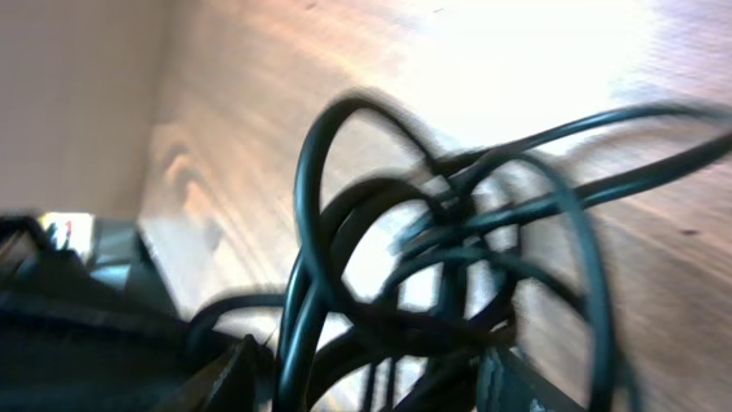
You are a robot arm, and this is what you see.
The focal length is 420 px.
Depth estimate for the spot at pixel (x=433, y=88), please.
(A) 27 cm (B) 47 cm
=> (A) 27 cm
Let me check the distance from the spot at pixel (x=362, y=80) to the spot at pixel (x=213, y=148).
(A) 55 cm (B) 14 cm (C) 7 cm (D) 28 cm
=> (D) 28 cm
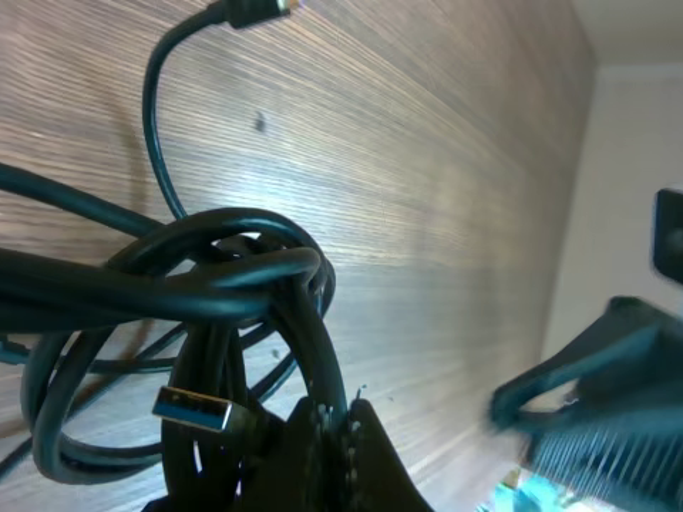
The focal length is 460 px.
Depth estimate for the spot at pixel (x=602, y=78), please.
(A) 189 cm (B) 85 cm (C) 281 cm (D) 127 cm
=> (B) 85 cm
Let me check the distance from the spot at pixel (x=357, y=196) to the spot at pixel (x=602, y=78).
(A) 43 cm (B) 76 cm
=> (B) 76 cm
